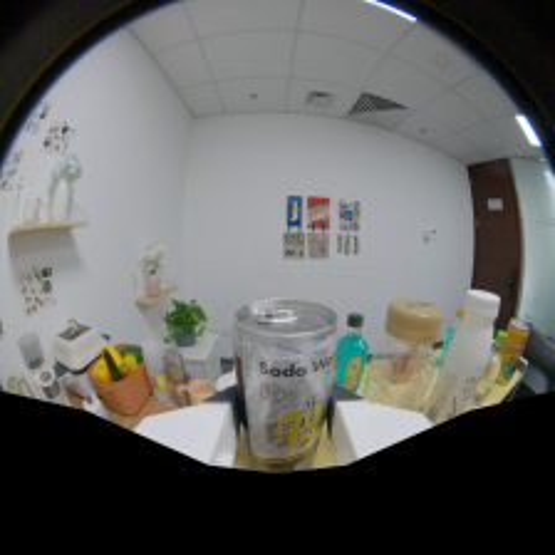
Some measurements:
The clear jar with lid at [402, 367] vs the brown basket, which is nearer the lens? the clear jar with lid
